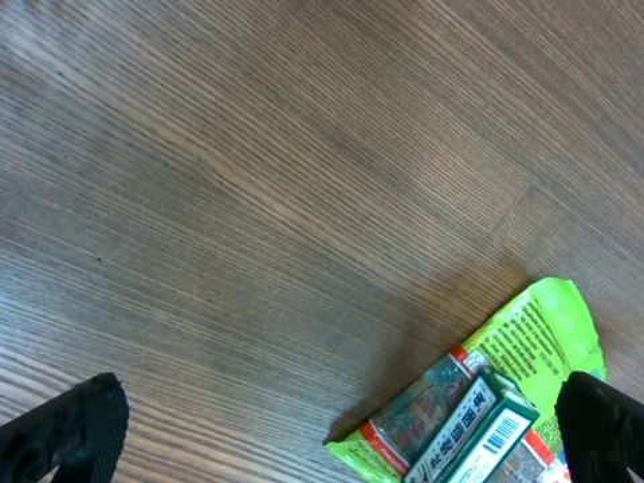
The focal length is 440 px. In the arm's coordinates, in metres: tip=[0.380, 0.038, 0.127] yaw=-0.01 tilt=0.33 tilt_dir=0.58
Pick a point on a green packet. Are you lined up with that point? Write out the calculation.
Green packet: at (538, 334)
Spot straight below the gripper: (268, 235)
Error right in the picture ~ 0.161 m
Error up in the picture ~ -0.068 m
Picture right, in the arm's axes = (cos(yaw), sin(yaw)) = (cos(-0.01), sin(-0.01)) = (1.000, -0.010)
Picture up, in the arm's axes = (-sin(yaw), cos(yaw)) = (0.010, 1.000)
Move = error right * picture right + error up * picture up = 0.161 * (1.000, -0.010) + (-0.068) * (0.010, 1.000) = (0.160, -0.070) m
Target = tip + move = (0.380, 0.038) + (0.160, -0.070) = (0.540, -0.032) m
Length of the move = sqrt(0.160**2 + (-0.070)**2) = 0.175 m
Lined up (within 0.02 m)? 0.175 >= 0.02, so no
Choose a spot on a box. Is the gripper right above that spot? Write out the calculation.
Box: at (478, 423)
Spot straight below the gripper: (268, 235)
Error right in the picture ~ 0.104 m
Error up in the picture ~ -0.100 m
Picture right, in the arm's axes = (cos(yaw), sin(yaw)) = (cos(-0.01), sin(-0.01)) = (1.000, -0.010)
Picture up, in the arm's axes = (-sin(yaw), cos(yaw)) = (0.010, 1.000)
Move = error right * picture right + error up * picture up = 0.104 * (1.000, -0.010) + (-0.100) * (0.010, 1.000) = (0.103, -0.101) m
Target = tip + move = (0.380, 0.038) + (0.103, -0.101) = (0.483, -0.063) m
Length of the move = sqrt(0.103**2 + (-0.101)**2) = 0.144 m
Lined up (within 0.02 m)? 0.144 >= 0.02, so no
